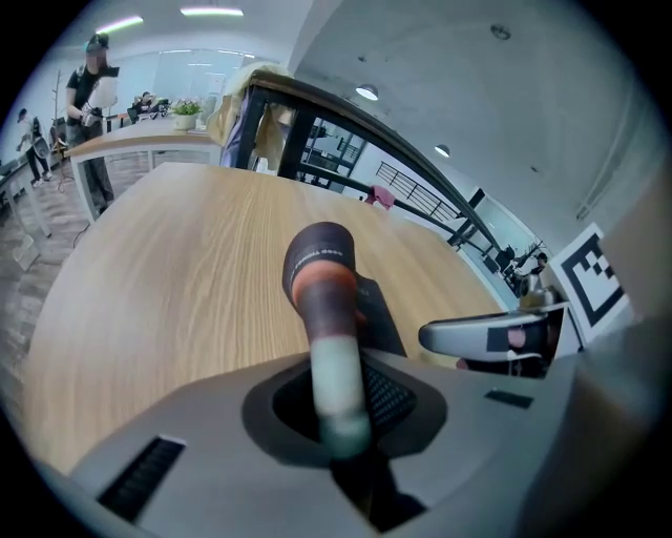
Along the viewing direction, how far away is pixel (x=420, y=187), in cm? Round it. 524 centimeters from the camera.
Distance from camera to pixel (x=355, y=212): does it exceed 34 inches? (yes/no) No
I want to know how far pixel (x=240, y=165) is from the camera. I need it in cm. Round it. Maybe 40 centimeters.
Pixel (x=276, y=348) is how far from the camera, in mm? I'd estimate 119 millimeters.
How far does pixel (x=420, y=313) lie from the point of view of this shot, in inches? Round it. That's 9 inches.
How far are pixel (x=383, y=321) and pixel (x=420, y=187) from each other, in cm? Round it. My estimate is 678 centimeters.
